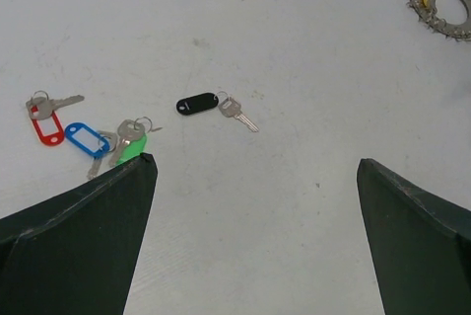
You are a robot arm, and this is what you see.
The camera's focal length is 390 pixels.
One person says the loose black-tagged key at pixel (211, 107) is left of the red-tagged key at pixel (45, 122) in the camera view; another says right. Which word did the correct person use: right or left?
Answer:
right
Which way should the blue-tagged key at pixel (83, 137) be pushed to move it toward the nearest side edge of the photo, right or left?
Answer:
left
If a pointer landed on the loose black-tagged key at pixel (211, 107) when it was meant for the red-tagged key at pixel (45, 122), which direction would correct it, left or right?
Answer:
left
